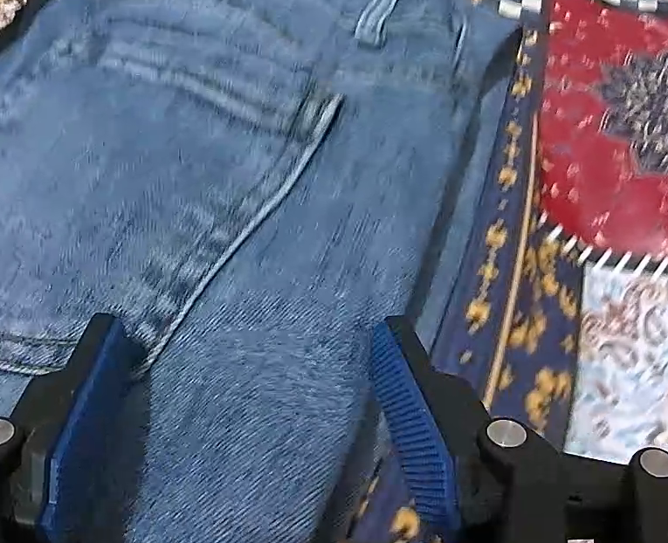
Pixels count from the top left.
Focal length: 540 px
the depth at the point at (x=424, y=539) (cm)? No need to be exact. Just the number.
13
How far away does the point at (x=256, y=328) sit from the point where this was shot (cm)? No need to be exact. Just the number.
13
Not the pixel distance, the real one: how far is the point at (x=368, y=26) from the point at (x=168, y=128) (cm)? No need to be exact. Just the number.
9
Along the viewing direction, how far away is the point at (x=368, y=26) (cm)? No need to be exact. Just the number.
20
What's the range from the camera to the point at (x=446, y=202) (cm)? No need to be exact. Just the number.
18
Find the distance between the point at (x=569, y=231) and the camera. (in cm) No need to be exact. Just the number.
24
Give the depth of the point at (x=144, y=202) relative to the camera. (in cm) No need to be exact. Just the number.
14
